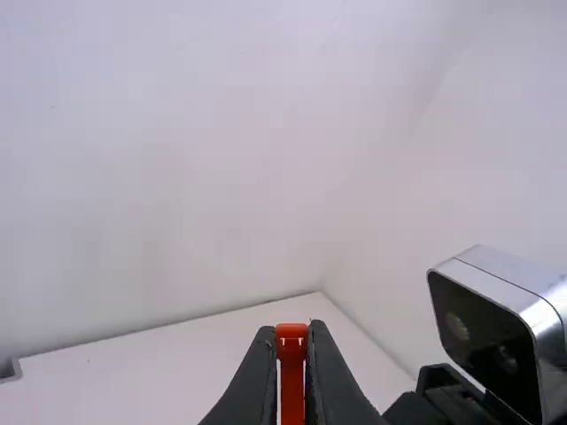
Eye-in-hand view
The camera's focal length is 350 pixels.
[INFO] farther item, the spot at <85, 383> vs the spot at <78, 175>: The spot at <85, 383>
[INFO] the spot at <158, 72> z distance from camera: 0.41 m
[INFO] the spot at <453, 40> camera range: 0.85 m
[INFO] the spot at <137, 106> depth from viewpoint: 0.42 m
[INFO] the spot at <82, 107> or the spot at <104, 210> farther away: The spot at <104, 210>
